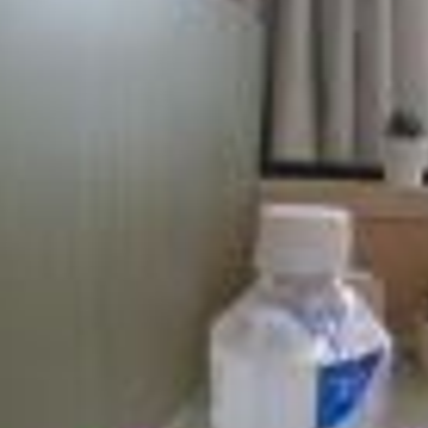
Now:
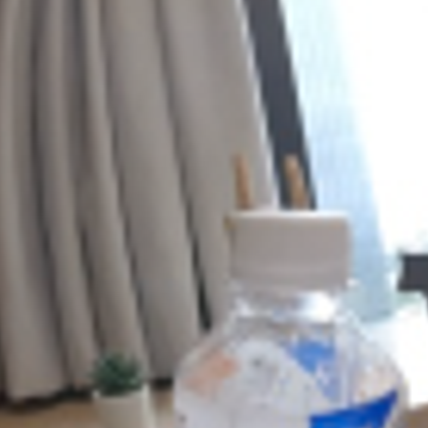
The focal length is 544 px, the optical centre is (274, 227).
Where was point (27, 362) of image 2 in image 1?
[297, 133]
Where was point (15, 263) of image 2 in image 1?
[299, 53]
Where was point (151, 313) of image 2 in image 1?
hidden
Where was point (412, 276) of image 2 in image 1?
out of view
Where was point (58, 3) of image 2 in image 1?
out of view
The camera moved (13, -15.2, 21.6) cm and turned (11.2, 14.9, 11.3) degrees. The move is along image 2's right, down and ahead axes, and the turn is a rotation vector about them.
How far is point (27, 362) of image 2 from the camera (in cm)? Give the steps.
Match in image 1: (297, 133)
Lens distortion: too large to triangulate
Depth by eye ≈ 69.3 cm
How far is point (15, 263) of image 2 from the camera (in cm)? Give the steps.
Match in image 1: (299, 53)
Lens distortion: too large to triangulate
Depth by eye ≈ 71.1 cm
